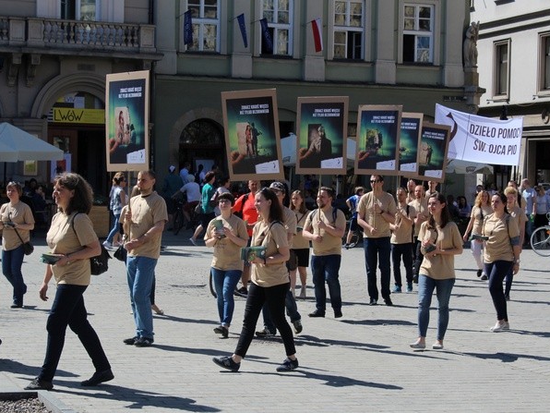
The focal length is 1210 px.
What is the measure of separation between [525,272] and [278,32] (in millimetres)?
16135

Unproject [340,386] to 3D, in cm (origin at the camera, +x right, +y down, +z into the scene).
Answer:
(57, 155, 1047)

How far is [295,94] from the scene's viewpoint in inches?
1476

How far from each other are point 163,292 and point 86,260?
8130 millimetres

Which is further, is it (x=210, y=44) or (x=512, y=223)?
(x=210, y=44)

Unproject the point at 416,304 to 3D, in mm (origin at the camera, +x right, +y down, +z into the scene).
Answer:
(2019, 1394, 17307)

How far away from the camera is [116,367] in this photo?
36.5 feet

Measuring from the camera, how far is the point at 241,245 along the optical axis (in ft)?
43.2

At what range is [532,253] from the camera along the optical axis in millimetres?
28953

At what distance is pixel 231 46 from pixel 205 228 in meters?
13.0

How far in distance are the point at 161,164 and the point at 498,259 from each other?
2217 cm

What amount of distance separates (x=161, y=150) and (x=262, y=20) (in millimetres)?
4908

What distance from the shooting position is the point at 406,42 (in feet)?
129

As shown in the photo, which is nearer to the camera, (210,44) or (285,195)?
(285,195)

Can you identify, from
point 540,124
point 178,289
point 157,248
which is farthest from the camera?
point 540,124

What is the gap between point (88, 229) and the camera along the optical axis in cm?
989

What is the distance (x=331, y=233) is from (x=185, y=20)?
2125cm

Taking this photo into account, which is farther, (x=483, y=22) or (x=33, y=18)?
(x=483, y=22)

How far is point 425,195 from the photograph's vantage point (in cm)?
2048

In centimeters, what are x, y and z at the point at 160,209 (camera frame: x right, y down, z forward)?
(-120, 3, 1268)

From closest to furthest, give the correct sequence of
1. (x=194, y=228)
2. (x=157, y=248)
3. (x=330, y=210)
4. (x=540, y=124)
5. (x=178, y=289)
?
1. (x=157, y=248)
2. (x=330, y=210)
3. (x=178, y=289)
4. (x=194, y=228)
5. (x=540, y=124)

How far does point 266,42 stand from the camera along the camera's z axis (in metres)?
36.7

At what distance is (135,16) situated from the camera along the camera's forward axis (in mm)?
35417
